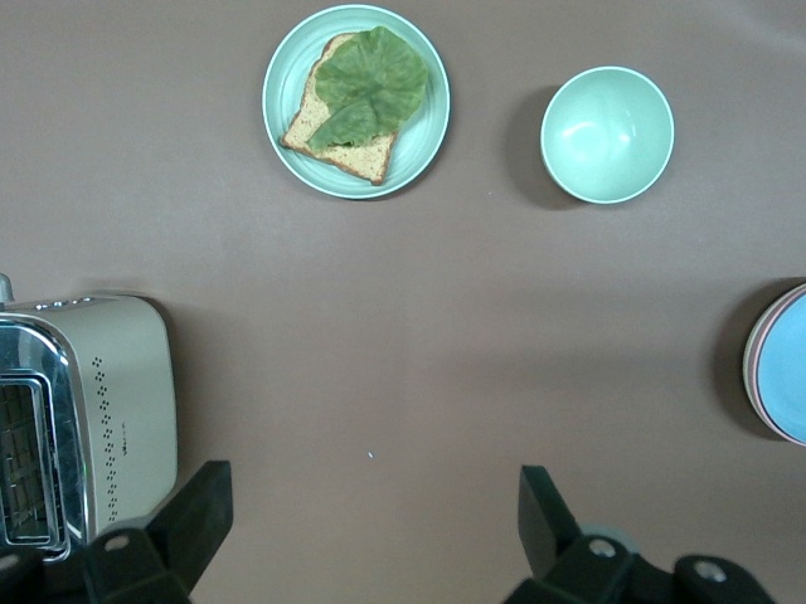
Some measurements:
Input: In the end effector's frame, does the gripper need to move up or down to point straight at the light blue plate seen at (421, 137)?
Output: Up.
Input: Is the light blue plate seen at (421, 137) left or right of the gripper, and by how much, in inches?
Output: 1.0 inches right.
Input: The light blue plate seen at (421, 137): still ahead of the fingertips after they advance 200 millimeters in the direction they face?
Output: Yes.
